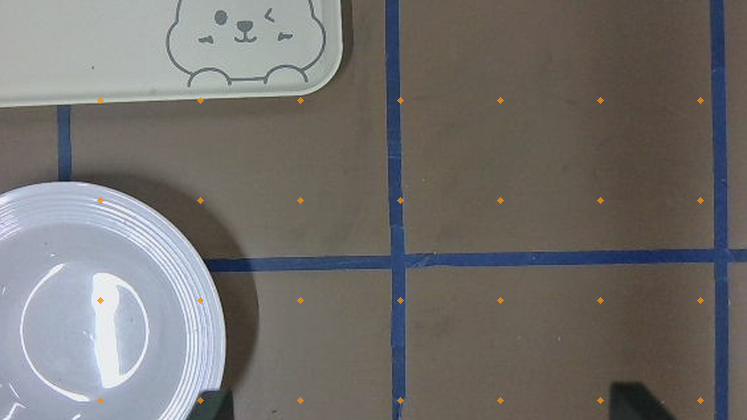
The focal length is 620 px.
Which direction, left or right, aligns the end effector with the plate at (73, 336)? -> left
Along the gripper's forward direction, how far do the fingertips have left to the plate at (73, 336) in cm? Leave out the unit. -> 28.1
